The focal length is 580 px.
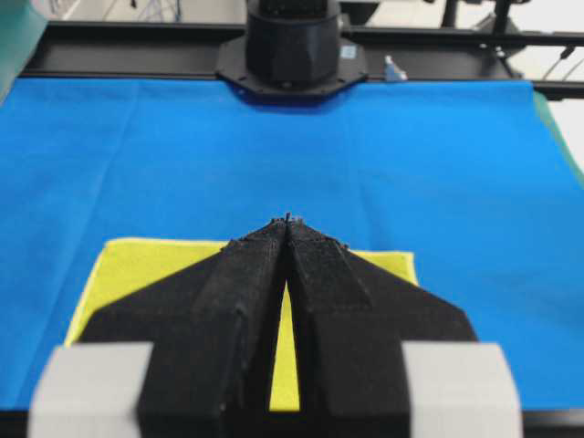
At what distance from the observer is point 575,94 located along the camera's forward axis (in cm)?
61.9

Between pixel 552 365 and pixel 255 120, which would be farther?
pixel 255 120

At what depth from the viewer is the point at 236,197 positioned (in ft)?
1.614

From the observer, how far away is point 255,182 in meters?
0.504

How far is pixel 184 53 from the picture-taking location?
2.156 feet

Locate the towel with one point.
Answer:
(138, 265)

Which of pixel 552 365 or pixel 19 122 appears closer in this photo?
pixel 552 365

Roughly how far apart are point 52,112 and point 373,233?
0.335 meters

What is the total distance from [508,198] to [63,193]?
37.8 centimetres

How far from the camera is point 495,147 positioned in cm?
53.7

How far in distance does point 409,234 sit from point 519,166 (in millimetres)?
139

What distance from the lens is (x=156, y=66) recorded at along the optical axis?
2.076 feet

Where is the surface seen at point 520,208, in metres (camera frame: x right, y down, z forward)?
(0.199, -0.006, 0.483)

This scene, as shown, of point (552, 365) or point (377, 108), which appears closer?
point (552, 365)

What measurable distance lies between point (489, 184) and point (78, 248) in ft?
1.134

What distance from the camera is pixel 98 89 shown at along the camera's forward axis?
1.945 feet

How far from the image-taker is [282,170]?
51.5 centimetres

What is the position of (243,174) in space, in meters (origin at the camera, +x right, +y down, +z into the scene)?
(-0.034, -0.036, 0.511)
